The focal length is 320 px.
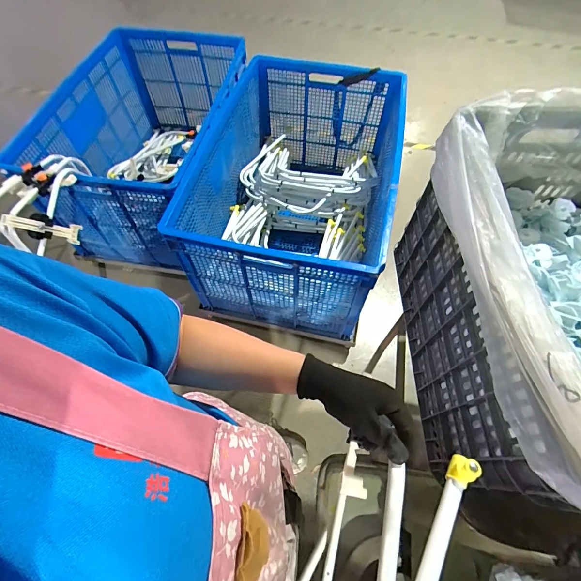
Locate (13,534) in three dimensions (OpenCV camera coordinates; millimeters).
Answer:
(-108, 95, 125)

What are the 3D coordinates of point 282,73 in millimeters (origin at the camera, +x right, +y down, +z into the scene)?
(-35, -950, 1409)

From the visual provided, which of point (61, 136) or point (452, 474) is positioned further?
point (61, 136)

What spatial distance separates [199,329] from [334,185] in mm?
1184

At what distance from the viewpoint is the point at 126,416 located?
0.583 feet

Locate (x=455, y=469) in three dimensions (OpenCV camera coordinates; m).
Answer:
(0.176, 0.191, 0.343)

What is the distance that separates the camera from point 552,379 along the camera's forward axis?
31.8 centimetres

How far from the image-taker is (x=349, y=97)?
4.885 feet

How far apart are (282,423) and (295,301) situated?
0.525 m

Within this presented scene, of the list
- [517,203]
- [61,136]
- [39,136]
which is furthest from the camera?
[61,136]

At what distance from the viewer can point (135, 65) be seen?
1608 millimetres

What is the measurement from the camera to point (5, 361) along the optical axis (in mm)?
152

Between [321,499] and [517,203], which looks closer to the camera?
[517,203]

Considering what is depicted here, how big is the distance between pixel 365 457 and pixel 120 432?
123.6 cm

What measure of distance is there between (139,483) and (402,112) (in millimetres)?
1582

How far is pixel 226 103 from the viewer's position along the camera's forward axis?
1.362 meters

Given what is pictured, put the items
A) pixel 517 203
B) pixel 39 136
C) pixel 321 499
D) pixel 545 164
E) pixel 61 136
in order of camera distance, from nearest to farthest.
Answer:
pixel 545 164 → pixel 517 203 → pixel 321 499 → pixel 39 136 → pixel 61 136

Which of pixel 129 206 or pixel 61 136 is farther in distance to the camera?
pixel 61 136

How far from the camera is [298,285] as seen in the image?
1.077 m

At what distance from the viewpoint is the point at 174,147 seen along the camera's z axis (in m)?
1.863

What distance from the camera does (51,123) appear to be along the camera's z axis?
135.2 centimetres

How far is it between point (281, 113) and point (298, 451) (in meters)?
1.595

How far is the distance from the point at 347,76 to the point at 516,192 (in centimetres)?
101.2
